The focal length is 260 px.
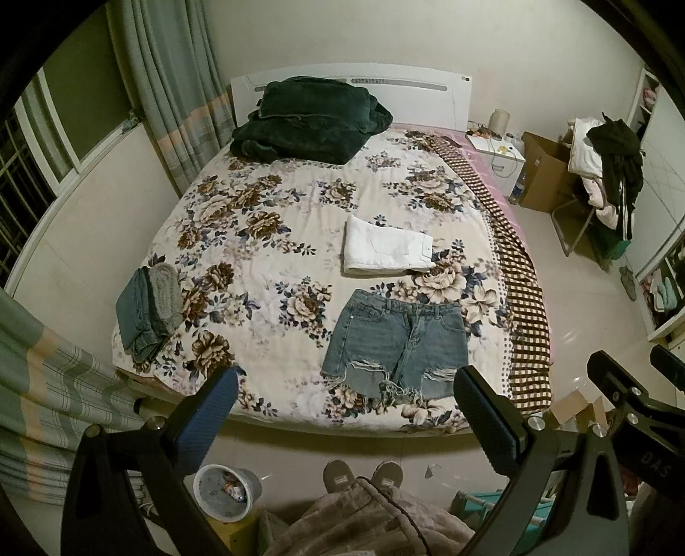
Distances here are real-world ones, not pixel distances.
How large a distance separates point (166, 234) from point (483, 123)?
8.459 ft

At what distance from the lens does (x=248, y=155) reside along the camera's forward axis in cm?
144.1

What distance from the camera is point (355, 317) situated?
895mm

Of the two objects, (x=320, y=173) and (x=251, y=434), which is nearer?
(x=251, y=434)

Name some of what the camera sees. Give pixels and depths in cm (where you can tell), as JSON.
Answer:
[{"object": "green striped curtain", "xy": [47, 397]}, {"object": "denim shorts", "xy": [396, 342], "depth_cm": 85.1}, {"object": "brown checked cloth", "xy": [514, 274], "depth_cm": 94.5}, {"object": "folded white garment", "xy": [385, 251], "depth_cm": 99.5}, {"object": "white bin", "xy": [225, 492], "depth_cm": 83.2}, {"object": "dark green blanket", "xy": [308, 120], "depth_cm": 135.5}]

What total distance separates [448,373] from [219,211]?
4.215 ft

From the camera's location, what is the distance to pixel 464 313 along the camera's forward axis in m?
0.875

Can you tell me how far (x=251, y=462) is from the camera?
3.369ft

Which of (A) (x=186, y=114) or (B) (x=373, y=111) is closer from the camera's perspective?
(A) (x=186, y=114)

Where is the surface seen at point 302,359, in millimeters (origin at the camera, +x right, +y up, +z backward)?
(-135, -228, -841)

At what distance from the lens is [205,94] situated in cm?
141.4

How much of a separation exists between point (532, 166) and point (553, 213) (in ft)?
1.887

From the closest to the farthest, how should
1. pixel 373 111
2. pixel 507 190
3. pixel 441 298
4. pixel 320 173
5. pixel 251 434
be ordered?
pixel 441 298 → pixel 251 434 → pixel 320 173 → pixel 373 111 → pixel 507 190

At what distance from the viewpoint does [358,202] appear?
3.975 ft

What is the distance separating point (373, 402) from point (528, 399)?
1.872 feet

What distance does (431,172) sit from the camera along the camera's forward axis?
136.0 centimetres

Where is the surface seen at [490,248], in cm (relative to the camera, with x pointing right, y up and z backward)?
(65.1, 18.5, -102.3)

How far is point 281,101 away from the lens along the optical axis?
1.359 meters
